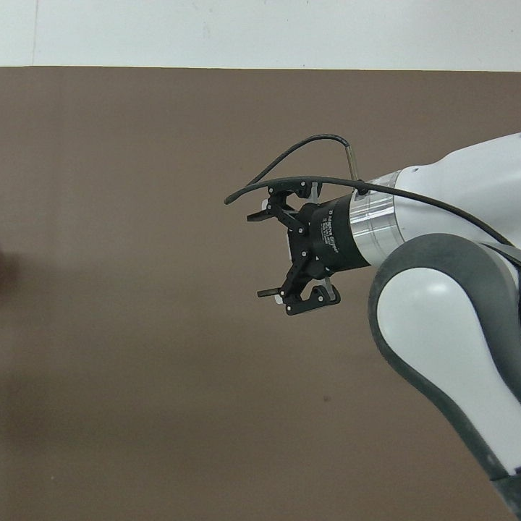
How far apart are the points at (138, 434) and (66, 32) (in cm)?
74.8
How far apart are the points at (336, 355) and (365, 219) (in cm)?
46.3
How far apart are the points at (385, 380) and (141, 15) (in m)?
0.812
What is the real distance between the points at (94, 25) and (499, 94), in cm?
77.5
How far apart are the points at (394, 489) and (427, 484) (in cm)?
5.5
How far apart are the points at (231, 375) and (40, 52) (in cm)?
69.4
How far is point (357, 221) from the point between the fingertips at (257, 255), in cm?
18.3
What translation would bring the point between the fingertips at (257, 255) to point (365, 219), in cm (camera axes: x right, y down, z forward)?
9.1, -3.0, -16.6
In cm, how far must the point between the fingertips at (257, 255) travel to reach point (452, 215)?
26.7
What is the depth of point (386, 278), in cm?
33.5
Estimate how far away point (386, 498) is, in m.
0.827
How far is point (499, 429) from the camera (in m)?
0.296
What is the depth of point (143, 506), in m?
0.821
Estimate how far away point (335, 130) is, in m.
0.923
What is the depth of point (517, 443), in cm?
29.0
